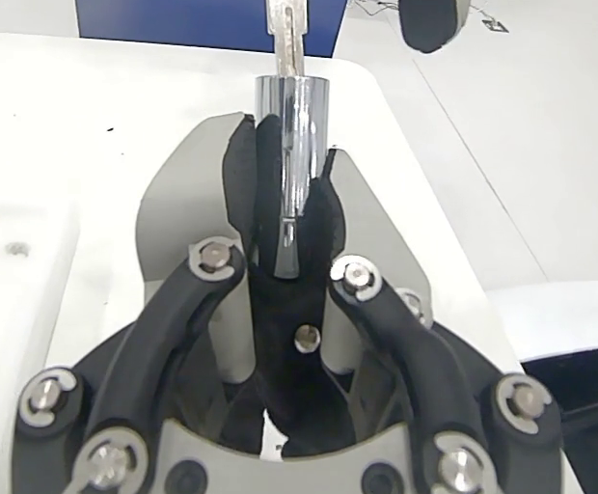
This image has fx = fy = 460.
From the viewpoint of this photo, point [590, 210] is 1.57m away.
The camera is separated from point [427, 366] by 0.08m.
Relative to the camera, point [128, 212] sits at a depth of 0.43m.
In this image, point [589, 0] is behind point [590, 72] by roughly 0.75m.
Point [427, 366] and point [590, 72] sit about 2.78m from each other.
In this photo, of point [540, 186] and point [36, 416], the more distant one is point [540, 186].
